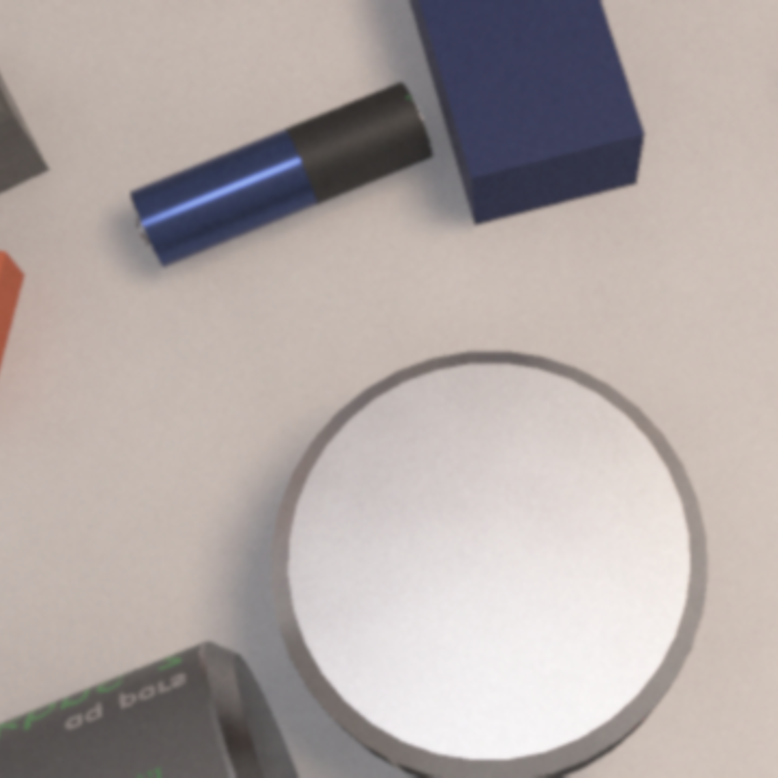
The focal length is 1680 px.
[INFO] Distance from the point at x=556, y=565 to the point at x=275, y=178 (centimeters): 10.8 cm
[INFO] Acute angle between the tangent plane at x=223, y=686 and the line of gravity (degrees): 31°
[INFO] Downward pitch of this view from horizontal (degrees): 73°
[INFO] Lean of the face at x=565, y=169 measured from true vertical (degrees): 0°
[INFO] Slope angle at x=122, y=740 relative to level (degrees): 32°
